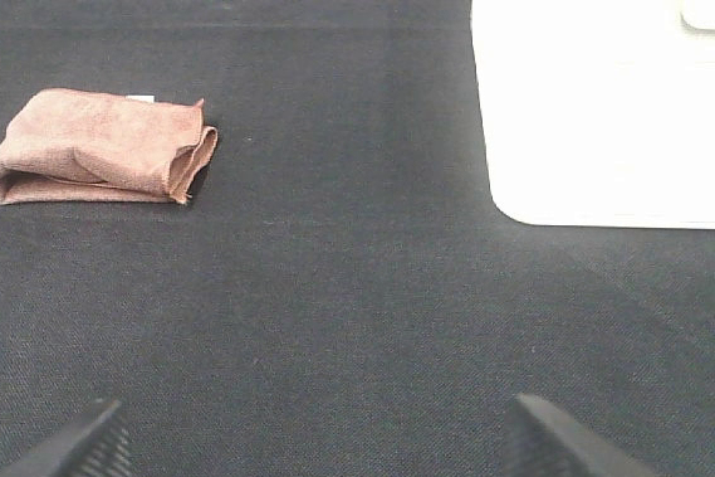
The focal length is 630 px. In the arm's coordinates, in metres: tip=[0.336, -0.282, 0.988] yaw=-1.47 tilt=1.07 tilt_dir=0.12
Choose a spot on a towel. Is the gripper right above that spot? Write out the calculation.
Towel: pixel (77, 145)
Spot straight below the gripper: below the picture
Offset right in the picture ≈ -0.179 m
Offset up in the picture ≈ 0.342 m
Picture right, in the arm's axes = (cos(yaw), sin(yaw)) = (cos(-1.47), sin(-1.47)) = (0.101, -0.995)
Picture up, in the arm's axes = (-sin(yaw), cos(yaw)) = (0.995, 0.101)
Move = offset right * picture right + offset up * picture up = -0.179 * (0.101, -0.995) + 0.342 * (0.995, 0.101) = (0.322, 0.213) m
New position = tip + move = (0.336, -0.282) + (0.322, 0.213) = (0.658, -0.069) m
Distance to move = sqrt(0.322^2 + 0.213^2) = 0.386 m
Lined up (within 0.02 m)? 0.386 >= 0.02, so no
